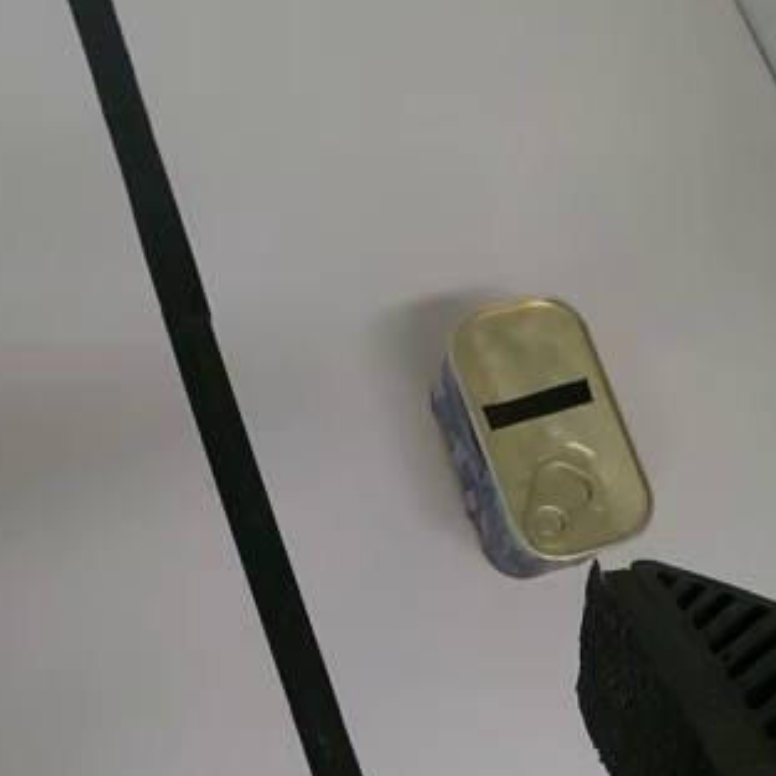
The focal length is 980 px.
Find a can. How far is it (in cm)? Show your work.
Location: (554, 482)
Edge pixels: (484, 308), (582, 560)
Apparent span = sqrt((582 - 484)^2 + (560 - 308)^2) = 270 px
True span ≈ 10.2 cm
Depth = focal length * true span / apparent span = 980 * 10.2 / 270 = 37.0 cm
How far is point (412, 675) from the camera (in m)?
0.379
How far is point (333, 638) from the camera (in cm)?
37.9
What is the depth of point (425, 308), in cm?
42.0
